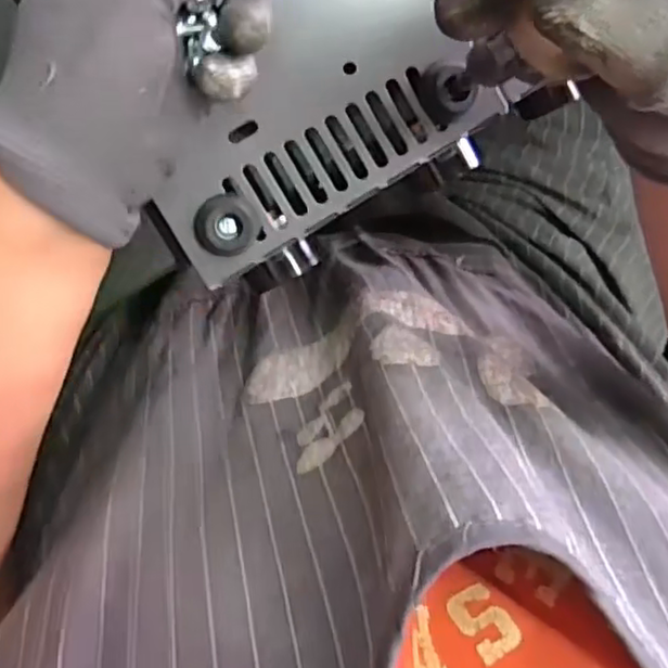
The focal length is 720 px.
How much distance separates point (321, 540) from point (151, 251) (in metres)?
0.141

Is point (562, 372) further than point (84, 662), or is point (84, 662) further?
point (562, 372)

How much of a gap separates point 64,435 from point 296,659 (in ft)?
0.748

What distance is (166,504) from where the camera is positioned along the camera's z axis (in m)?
0.270

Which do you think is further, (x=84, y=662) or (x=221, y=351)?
(x=221, y=351)

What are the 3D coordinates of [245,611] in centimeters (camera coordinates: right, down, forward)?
(-2.6, 7.8, 22.6)

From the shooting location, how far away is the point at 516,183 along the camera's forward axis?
19.30 inches

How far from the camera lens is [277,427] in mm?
297

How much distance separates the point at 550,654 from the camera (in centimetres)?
21.2

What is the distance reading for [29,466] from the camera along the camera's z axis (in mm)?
290

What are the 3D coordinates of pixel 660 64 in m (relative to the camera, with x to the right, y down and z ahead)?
(0.068, -0.057, 0.144)

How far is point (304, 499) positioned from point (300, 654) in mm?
57

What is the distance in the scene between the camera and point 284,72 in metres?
0.281

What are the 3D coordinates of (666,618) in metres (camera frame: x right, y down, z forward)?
(0.091, 0.076, 0.218)

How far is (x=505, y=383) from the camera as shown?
29.4cm

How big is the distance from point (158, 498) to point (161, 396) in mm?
70

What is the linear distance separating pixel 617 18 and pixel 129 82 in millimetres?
137

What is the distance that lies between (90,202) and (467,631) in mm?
169

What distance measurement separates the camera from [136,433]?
0.314m

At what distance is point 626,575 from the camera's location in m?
0.228
